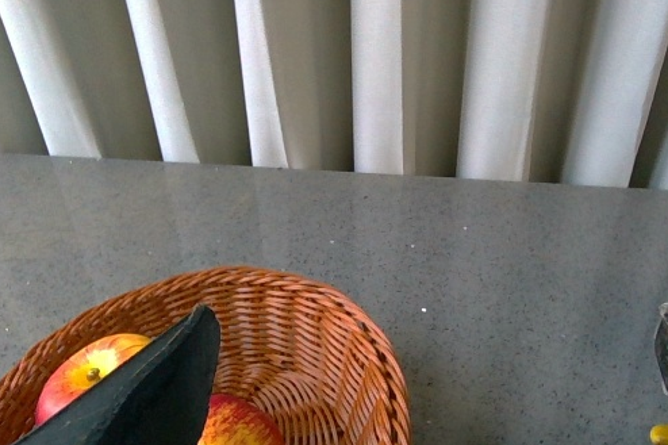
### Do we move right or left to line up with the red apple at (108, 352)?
left

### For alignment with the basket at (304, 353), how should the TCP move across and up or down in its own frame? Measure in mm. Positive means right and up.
-65, -212

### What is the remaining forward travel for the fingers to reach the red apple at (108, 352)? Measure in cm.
15.6

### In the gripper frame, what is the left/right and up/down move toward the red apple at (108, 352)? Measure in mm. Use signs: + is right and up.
-171, -161

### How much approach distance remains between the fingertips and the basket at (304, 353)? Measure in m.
0.207

